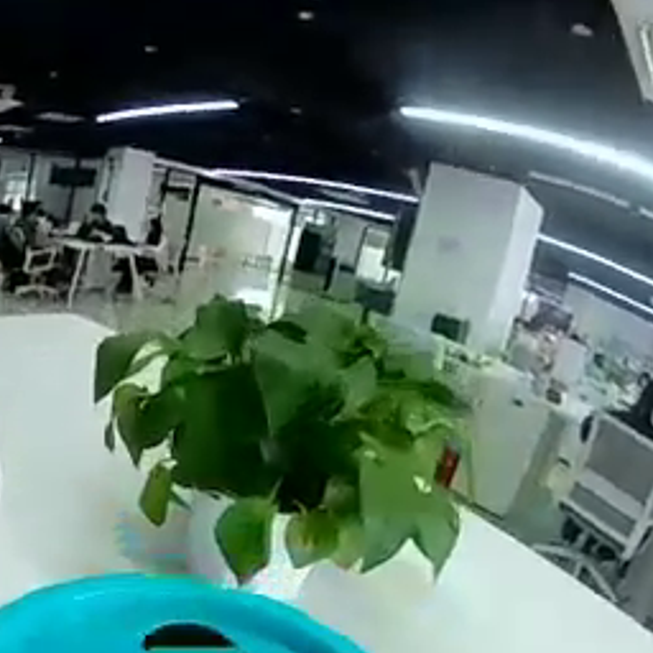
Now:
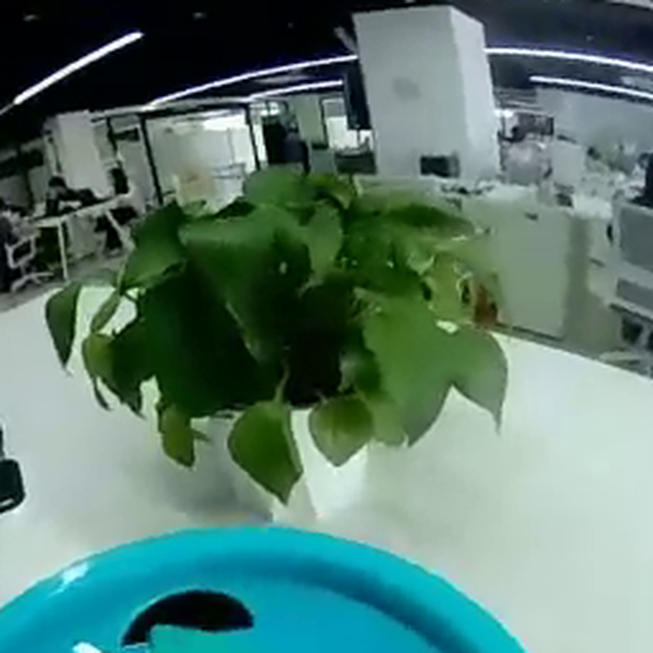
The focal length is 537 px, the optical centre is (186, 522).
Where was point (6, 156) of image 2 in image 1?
[63, 164]
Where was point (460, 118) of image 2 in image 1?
[488, 290]
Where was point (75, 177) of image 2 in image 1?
[116, 211]
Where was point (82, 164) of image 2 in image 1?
[128, 202]
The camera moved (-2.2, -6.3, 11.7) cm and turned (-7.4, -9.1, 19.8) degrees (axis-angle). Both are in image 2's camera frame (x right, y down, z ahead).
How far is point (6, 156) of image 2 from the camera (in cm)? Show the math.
In image 1: (63, 164)
Lens distortion: too large to triangulate
Estimated depth ≈ 447.3 cm
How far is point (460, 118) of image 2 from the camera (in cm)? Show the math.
In image 1: (488, 290)
Lens distortion: too large to triangulate
Estimated depth ≈ 313.4 cm
